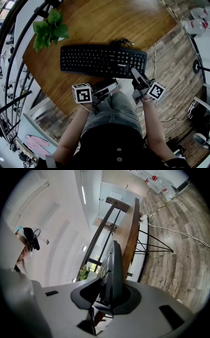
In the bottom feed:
depth order the spot at pixel 88,256 vs the spot at pixel 143,213 - farther: spot at pixel 143,213
depth order the spot at pixel 124,209 vs the spot at pixel 91,247 - farther: spot at pixel 124,209
depth order the spot at pixel 92,244 vs the spot at pixel 64,222 - farther: spot at pixel 64,222
range the spot at pixel 91,247 to the spot at pixel 88,256 (centimetres): 14.6
the spot at pixel 92,244 distance from the spot at pixel 124,209 (centimetres): 129.8
spatial distance the spot at pixel 64,222 to the spot at pixel 143,213 (centimetres): 314.4
